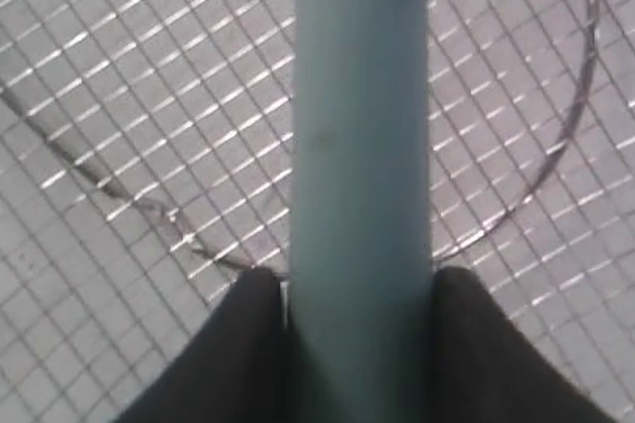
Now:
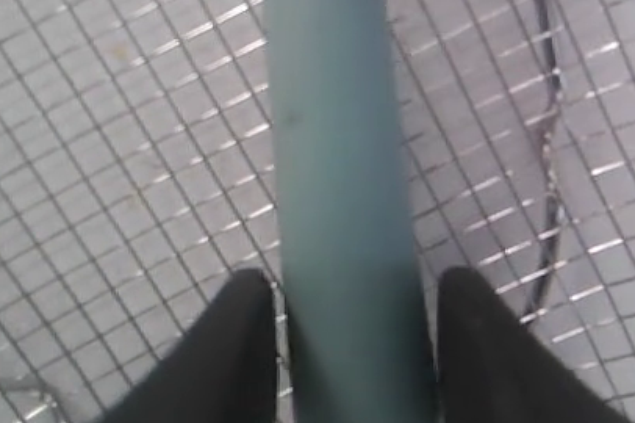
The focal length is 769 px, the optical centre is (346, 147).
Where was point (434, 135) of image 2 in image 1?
out of view
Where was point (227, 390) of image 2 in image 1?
on the gripper
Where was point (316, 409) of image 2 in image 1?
moved
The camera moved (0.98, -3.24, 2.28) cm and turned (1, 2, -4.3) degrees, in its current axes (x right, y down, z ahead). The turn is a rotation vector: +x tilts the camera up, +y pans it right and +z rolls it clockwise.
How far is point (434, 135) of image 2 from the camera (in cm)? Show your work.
Match in image 1: out of view, so can't triangulate
Depth by eye ≈ 13.1 cm
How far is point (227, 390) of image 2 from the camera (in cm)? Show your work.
Match in image 1: it moves with the camera, so can't triangulate
Depth by eye ≈ 8.6 cm
